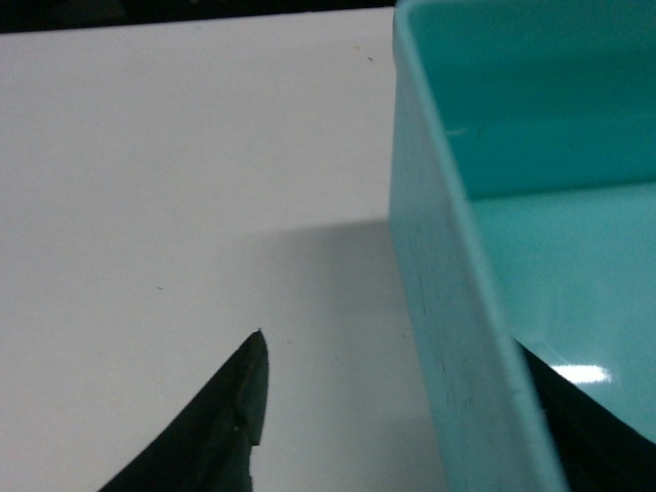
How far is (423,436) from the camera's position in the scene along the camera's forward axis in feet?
0.53

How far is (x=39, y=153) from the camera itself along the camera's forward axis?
23.9 cm

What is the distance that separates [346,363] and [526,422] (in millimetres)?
107

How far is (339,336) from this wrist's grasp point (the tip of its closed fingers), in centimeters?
8.5

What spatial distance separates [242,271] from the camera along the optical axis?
20.0 cm

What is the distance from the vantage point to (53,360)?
0.587 ft

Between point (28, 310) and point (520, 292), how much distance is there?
0.23 meters

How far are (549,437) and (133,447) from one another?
15.2cm

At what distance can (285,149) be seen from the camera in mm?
239

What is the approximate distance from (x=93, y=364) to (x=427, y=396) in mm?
141

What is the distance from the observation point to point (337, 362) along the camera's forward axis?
0.18 m

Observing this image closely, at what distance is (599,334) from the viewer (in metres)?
0.18

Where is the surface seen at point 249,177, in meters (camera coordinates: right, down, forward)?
(-0.048, -0.043, 0.228)

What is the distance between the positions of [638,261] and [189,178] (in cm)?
23.3

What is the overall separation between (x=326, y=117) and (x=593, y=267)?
166mm

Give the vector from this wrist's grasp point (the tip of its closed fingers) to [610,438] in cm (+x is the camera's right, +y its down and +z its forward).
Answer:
(3.5, 0.7, -3.3)

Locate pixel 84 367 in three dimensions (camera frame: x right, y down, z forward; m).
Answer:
(-0.108, 0.047, 0.177)

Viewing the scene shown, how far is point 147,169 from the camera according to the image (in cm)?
23.2

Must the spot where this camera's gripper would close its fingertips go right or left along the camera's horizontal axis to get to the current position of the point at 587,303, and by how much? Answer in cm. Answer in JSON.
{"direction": "right", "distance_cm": 10.6}

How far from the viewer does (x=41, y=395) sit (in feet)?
0.56

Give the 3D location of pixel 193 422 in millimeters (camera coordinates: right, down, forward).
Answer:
(-24, 28, 70)

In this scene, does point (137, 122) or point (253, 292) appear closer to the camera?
point (253, 292)

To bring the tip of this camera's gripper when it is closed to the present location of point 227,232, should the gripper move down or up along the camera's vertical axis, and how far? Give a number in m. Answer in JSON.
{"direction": "up", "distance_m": 0.035}

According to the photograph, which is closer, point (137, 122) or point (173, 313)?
point (173, 313)

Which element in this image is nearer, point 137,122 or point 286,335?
point 286,335
